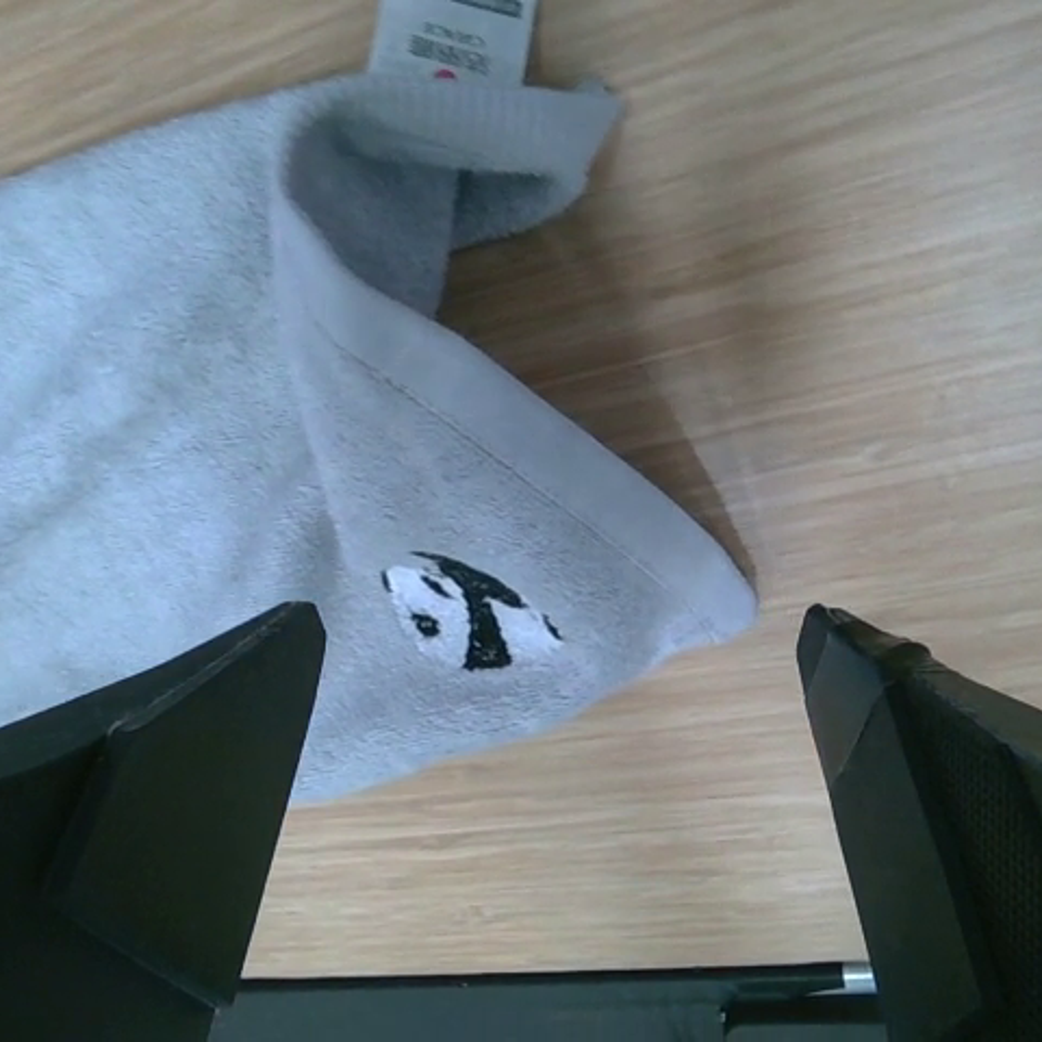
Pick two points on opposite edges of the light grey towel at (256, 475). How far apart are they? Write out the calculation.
Real size ≈ 19.2 cm
Opposite edges: (160, 127), (345, 792)
Size in pixels = √((345 − 160)² + (792 − 127)²) = 690 px
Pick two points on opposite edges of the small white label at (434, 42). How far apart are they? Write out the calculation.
Real size ≈ 3.3 cm
Opposite edges: (374, 42), (528, 42)
Size in pixels = 528 − 374 = 154 px
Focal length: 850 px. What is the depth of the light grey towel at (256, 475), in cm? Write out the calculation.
Depth = focal length × real size / size in pixels = 850 × 19.2 / 690 = 23.7 cm
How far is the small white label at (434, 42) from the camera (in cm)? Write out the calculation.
Depth = focal length × real size / size in pixels = 850 × 3.3 / 154 = 18.2 cm
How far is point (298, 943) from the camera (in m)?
0.323
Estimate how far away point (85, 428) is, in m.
0.243
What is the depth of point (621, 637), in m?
0.208
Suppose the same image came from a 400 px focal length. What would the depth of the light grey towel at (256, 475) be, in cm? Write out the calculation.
Depth = focal length × real size / size in pixels = 400 × 19.2 / 690 = 11.1 cm
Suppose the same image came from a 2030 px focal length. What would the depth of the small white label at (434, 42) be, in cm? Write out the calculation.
Depth = focal length × real size / size in pixels = 2030 × 3.3 / 154 = 43.5 cm
